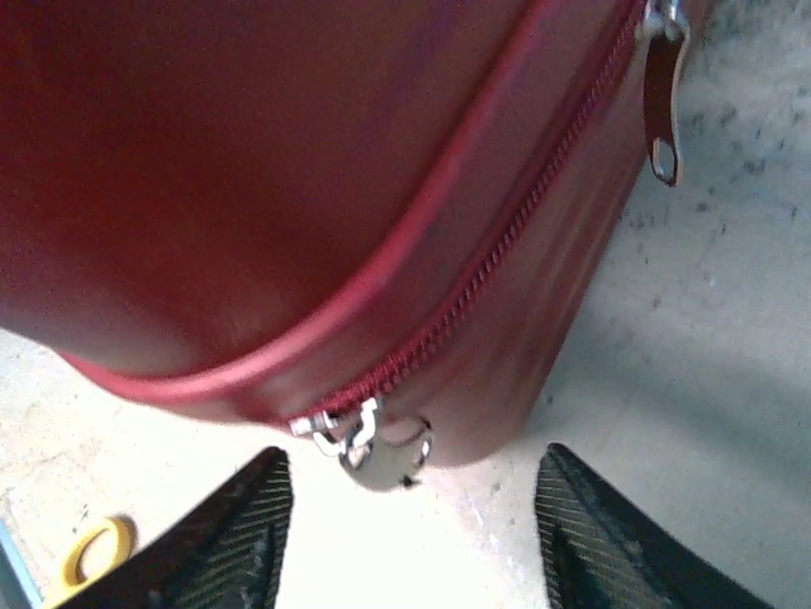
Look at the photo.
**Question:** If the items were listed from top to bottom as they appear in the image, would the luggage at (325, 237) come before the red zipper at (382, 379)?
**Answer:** Yes

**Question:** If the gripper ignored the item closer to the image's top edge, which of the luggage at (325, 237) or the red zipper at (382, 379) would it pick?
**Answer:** The red zipper

